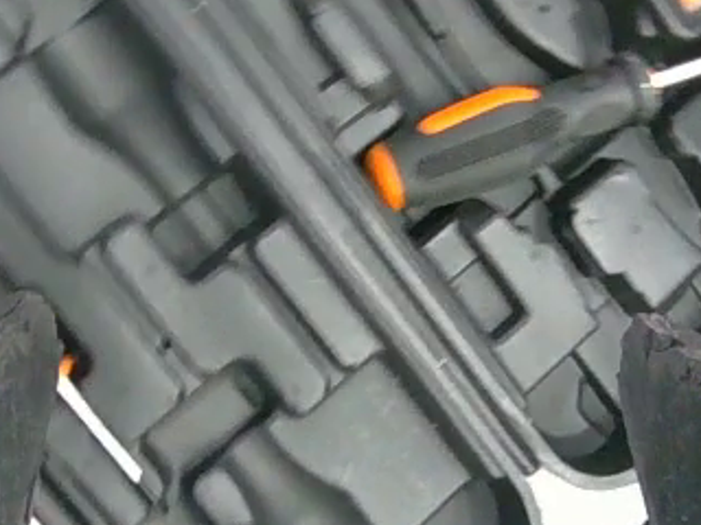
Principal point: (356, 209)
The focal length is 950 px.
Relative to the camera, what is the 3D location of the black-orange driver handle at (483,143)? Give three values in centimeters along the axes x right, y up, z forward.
4.0, 2.1, 29.9
